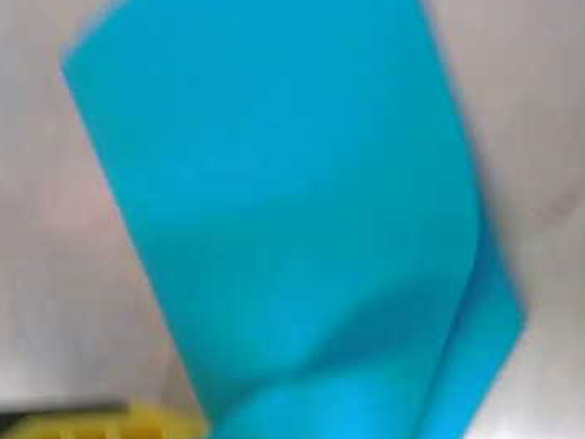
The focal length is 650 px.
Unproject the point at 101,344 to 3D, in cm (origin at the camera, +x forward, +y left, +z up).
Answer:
(20.1, 6.2, -4.0)

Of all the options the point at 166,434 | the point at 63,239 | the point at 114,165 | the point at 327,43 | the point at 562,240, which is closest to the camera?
the point at 562,240

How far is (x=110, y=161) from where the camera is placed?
18.0 cm

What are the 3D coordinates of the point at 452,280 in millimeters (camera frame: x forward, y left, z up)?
(122, -30, -12)

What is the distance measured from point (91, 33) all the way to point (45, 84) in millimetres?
29

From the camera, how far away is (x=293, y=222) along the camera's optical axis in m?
0.144

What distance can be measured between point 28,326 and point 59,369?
0.070ft

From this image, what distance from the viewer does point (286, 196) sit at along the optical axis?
0.144 meters

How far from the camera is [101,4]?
0.561 feet

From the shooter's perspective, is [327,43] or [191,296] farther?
[191,296]

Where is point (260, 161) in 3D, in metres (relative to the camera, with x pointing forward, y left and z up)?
(0.147, 0.007, 0.013)

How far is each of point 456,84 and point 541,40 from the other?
0.60 inches

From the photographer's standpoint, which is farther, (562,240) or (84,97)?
(84,97)

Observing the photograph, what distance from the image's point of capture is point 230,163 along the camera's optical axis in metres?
0.152

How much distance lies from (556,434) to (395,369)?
0.104ft

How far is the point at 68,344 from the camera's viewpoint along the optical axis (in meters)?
0.214

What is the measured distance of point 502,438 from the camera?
0.123 meters

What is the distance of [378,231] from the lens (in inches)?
5.14

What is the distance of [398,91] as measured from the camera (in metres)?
0.123

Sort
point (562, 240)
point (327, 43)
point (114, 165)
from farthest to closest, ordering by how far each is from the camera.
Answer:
point (114, 165) → point (327, 43) → point (562, 240)

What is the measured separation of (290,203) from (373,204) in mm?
21

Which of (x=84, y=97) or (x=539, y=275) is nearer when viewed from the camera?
(x=539, y=275)

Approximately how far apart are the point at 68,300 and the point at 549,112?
0.522 feet
